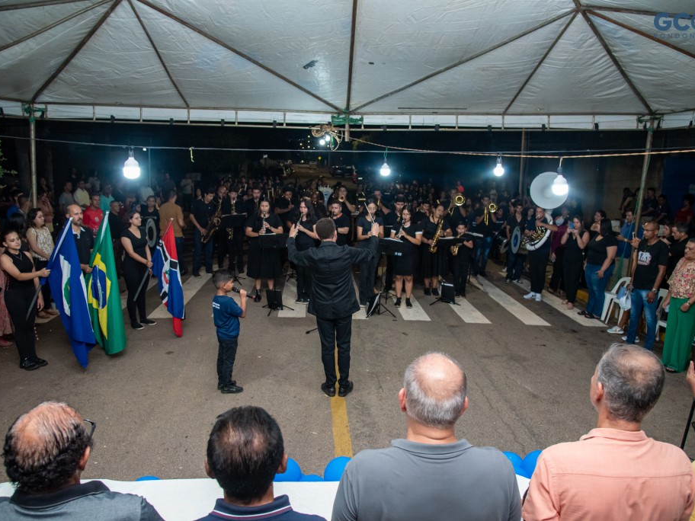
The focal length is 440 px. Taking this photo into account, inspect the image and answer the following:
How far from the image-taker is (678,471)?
5.98ft

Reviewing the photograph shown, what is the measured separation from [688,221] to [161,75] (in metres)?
12.2

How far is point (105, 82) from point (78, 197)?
5792mm

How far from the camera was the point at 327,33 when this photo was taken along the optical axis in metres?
6.16

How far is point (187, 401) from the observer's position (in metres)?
5.18

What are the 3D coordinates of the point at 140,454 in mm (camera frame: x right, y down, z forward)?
(-1966, 1842, 4171)

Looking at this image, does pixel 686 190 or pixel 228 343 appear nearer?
pixel 228 343

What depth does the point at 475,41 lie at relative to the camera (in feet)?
20.8

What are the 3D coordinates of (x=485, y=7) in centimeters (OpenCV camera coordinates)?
(170, -312, 539)

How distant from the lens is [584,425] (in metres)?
4.83

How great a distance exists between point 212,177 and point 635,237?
21.6m

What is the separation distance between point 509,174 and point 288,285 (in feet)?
49.9

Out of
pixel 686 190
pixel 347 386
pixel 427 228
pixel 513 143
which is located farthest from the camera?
pixel 513 143

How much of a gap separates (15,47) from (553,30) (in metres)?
7.80

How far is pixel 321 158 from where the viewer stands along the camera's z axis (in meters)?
38.4

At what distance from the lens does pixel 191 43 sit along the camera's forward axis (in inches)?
262

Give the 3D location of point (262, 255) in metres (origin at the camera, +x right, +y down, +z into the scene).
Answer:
(-1.81, -0.11, 9.33)

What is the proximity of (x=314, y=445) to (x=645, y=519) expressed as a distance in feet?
10.3

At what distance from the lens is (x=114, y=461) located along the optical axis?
13.3ft

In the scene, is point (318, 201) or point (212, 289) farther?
point (318, 201)

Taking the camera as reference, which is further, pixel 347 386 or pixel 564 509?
pixel 347 386

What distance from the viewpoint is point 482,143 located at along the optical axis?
23.7 m

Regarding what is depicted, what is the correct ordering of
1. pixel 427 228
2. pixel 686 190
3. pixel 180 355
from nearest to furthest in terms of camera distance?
pixel 180 355, pixel 427 228, pixel 686 190
